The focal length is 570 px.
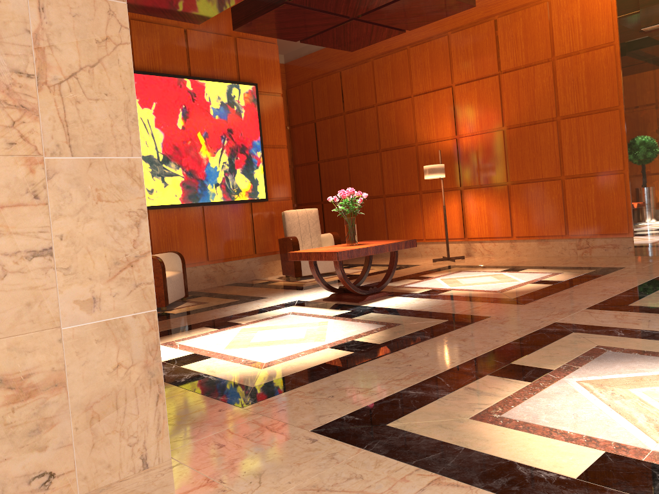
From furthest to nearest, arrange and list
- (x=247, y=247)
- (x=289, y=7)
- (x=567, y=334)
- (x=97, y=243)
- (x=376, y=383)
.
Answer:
(x=247, y=247) > (x=289, y=7) > (x=567, y=334) > (x=376, y=383) > (x=97, y=243)

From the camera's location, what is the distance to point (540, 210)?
7.96 m

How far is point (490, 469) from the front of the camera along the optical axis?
194cm

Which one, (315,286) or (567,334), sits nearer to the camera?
(567,334)

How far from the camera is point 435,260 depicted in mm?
8494

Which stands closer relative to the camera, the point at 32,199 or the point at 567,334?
the point at 32,199

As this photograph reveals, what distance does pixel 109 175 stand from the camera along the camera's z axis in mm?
2127

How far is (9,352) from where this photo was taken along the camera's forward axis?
1874 mm

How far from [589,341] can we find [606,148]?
4.63 metres

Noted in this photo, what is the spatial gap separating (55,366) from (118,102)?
0.98 metres

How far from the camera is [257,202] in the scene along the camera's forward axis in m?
8.40

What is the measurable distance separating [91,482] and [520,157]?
23.9 feet

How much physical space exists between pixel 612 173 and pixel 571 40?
183 cm

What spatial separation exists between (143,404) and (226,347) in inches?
77.1

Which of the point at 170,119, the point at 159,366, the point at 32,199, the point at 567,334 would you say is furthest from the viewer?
the point at 170,119

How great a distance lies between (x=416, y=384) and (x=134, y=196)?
1660 mm

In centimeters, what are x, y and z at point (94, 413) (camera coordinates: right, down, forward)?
(-85, 68, 205)

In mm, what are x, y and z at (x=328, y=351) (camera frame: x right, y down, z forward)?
(-6, 834, 3734)

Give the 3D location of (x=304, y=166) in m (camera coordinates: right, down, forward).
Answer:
(-0.50, -1.17, 11.49)

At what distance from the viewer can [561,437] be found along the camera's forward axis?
2.14 meters

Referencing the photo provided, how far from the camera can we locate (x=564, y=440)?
210 cm

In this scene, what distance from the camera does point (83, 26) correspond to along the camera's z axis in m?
2.09

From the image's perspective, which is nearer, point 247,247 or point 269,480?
point 269,480
